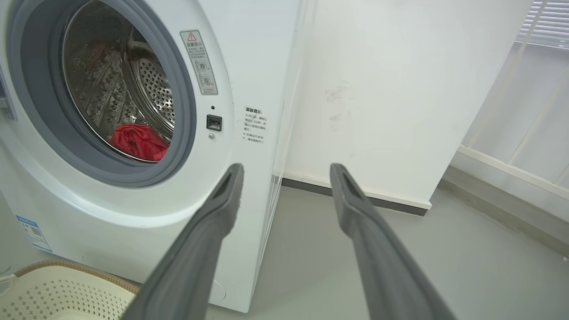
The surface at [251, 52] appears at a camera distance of 26.2 cm.
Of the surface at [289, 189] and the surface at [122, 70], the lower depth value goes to the surface at [122, 70].
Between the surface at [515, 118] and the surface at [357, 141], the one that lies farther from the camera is the surface at [515, 118].
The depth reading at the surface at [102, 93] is 60.6 cm.
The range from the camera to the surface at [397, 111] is 84.5 cm.
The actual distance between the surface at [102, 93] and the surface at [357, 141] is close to 88.7 cm.
